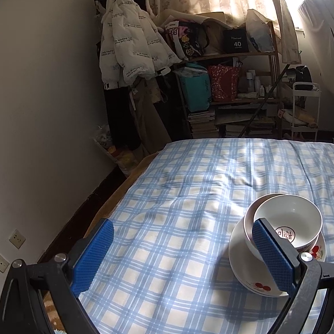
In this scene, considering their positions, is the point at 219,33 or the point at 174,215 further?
the point at 219,33

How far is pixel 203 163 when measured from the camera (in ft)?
1.81

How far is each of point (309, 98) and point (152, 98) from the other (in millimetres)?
1175

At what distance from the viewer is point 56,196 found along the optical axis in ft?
3.19

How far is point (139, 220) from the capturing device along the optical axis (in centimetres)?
42.5

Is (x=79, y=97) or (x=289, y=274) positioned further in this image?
(x=79, y=97)

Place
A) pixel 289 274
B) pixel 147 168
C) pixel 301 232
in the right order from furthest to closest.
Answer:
pixel 147 168 → pixel 301 232 → pixel 289 274

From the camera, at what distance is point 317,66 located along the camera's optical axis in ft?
2.57

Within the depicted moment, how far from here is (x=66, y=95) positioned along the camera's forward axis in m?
0.97

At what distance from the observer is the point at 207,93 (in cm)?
108.1

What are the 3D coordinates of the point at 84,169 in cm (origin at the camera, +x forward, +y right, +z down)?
(117.2, -59.7, 1.6)

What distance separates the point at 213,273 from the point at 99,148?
1215mm

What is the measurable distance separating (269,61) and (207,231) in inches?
52.63

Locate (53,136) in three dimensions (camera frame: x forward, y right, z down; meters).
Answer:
(0.937, -0.720, -0.193)

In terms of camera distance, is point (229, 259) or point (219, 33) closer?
point (229, 259)

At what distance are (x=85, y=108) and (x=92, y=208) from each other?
72.0 cm

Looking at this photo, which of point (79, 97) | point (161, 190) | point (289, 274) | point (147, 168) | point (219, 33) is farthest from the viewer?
point (79, 97)

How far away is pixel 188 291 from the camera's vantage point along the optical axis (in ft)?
0.80

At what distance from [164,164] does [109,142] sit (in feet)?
2.32

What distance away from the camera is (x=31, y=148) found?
0.81 meters

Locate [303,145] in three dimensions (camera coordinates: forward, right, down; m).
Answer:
(0.480, 0.475, -0.078)

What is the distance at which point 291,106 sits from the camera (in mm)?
958

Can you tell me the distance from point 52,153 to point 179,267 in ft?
3.37
